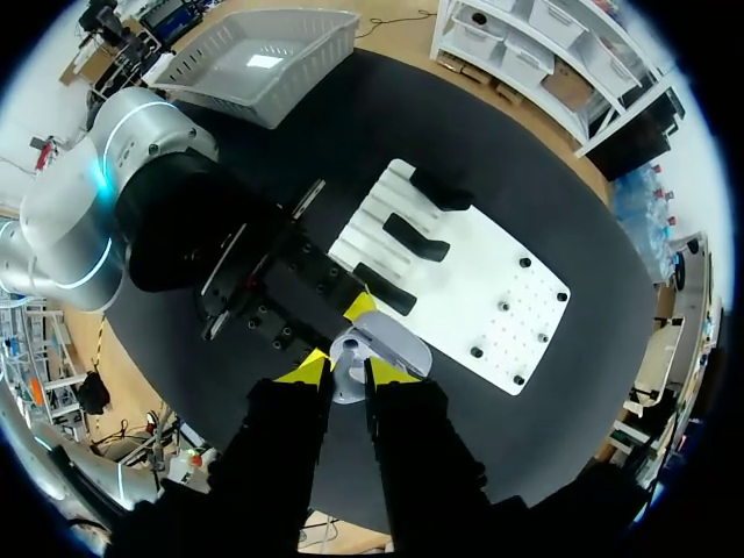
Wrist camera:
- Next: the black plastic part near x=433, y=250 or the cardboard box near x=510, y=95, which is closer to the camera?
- The black plastic part.
